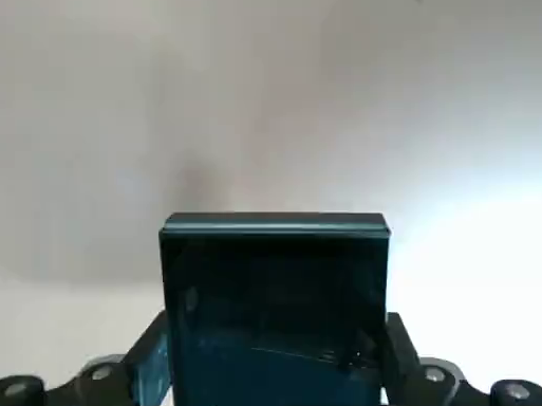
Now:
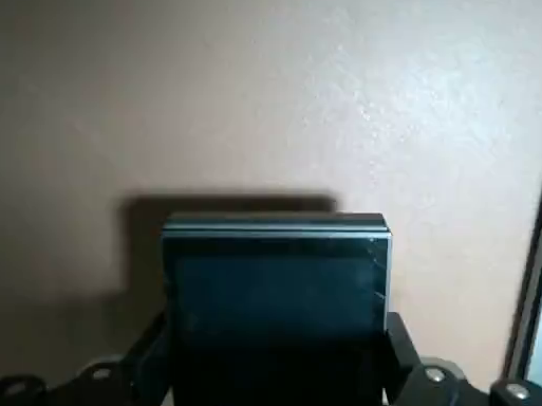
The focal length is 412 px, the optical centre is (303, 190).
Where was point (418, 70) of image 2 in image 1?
out of view
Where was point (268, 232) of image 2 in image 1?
moved
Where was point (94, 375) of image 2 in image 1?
on the gripper
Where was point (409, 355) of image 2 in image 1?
on the gripper
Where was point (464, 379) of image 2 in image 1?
on the gripper
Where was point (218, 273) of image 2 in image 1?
moved
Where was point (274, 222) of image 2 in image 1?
moved
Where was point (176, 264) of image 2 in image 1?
moved
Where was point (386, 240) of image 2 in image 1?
moved
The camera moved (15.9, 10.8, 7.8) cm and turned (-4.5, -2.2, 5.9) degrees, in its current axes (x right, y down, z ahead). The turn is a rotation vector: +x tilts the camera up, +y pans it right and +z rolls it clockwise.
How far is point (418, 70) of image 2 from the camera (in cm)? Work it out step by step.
Match in image 1: out of view, so can't triangulate
Depth ≈ 15.6 cm
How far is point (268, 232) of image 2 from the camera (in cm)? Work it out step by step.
Match in image 1: it moved, so can't triangulate
Depth ≈ 12.2 cm
